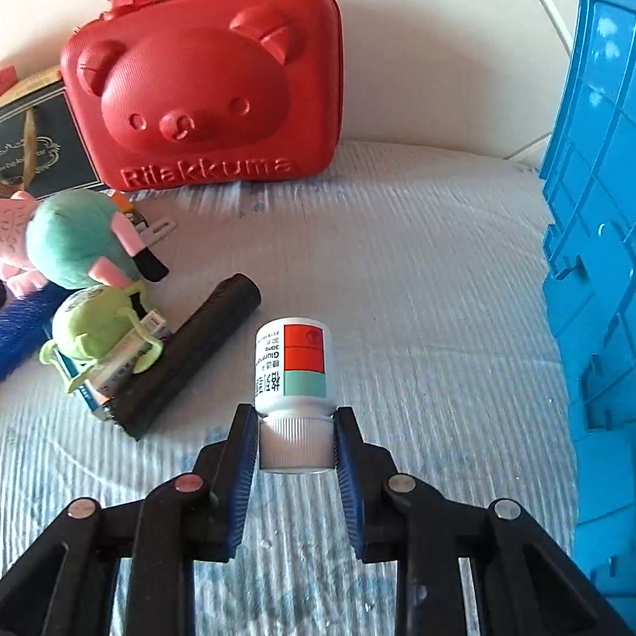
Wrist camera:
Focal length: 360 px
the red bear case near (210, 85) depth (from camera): 0.265 m
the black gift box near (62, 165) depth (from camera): 0.381 m
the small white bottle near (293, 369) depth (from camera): 0.112 m
